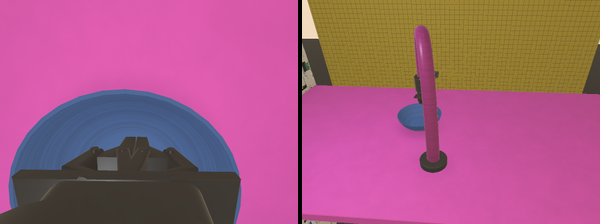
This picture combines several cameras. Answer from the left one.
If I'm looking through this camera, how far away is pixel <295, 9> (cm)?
15.4 centimetres.
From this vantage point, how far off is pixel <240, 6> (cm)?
Approximately 15.3 centimetres.
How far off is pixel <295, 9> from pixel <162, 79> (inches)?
Roughly 5.0 inches in a straight line.
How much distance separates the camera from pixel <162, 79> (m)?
Pixel <162, 79> sits about 0.166 metres away.
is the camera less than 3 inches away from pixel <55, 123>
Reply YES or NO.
NO
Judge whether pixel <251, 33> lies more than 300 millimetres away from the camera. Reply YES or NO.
NO
